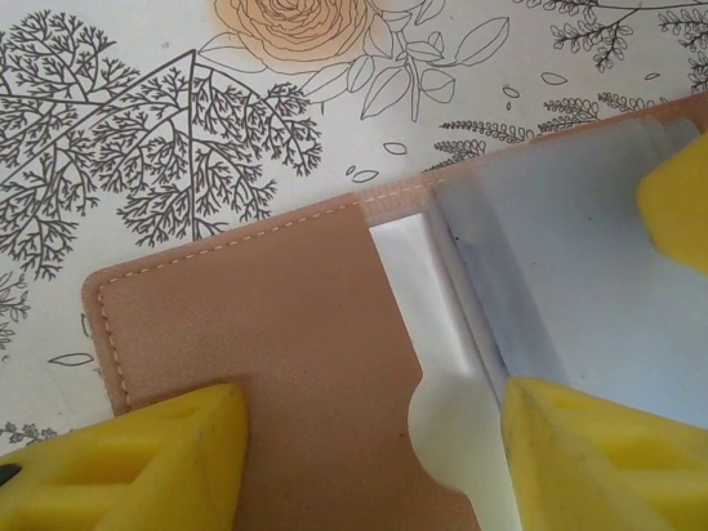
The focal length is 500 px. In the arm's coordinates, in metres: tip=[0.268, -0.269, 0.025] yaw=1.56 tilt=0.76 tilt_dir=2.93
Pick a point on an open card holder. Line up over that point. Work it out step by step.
Open card holder: pixel (295, 338)
Where the gripper would land: (364, 403)
Gap right in the picture ≈ -0.014 m
Gap up in the picture ≈ 0.013 m
Picture right, in the arm's axes = (cos(yaw), sin(yaw)) = (cos(1.56), sin(1.56)) = (0.011, 1.000)
Picture up, in the arm's axes = (-sin(yaw), cos(yaw)) = (-1.000, 0.011)
Move = gap right × picture right + gap up × picture up = -0.014 × (0.011, 1.000) + 0.013 × (-1.000, 0.011) = (-0.013, -0.014) m
Target = tip + move = (0.268, -0.269) + (-0.013, -0.014) = (0.255, -0.283) m
Distance to move = √((-0.013)² + (-0.014)²) = 0.019 m
Lined up to begin with (within 0.02 m)? 0.019 < 0.02, so yes
